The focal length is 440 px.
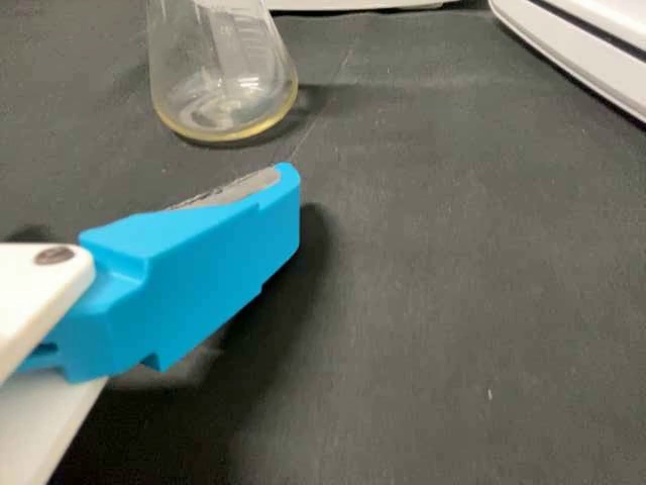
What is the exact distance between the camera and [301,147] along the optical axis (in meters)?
0.182

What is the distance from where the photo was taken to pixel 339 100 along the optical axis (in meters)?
0.200

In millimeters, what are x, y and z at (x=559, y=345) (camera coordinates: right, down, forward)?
(63, 27, 117)

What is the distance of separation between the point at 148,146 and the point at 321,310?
0.115 meters

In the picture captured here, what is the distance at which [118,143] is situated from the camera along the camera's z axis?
0.195 meters

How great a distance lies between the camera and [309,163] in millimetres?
175

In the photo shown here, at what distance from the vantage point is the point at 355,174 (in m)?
0.168

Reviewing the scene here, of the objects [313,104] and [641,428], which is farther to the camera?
[313,104]

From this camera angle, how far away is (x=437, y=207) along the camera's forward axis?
6.01 inches

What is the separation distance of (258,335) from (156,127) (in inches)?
4.78

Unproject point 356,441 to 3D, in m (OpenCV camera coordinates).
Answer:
(0.009, 0.048, 0.107)

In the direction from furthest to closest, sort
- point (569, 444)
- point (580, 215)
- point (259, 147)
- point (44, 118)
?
point (44, 118)
point (259, 147)
point (580, 215)
point (569, 444)

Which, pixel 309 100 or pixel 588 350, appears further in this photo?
pixel 309 100

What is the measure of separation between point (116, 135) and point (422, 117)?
135 mm

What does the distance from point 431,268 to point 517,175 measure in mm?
53

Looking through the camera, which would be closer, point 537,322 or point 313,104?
point 537,322

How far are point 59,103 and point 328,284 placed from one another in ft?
0.583

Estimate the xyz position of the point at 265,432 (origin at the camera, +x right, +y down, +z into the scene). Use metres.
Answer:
(-0.013, 0.047, 0.110)

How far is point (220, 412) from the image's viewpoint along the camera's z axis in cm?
11.3

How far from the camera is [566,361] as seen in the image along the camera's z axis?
0.114 m

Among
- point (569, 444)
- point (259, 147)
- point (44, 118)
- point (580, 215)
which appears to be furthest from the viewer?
point (44, 118)

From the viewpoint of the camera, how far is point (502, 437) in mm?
104

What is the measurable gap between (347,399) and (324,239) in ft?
0.179
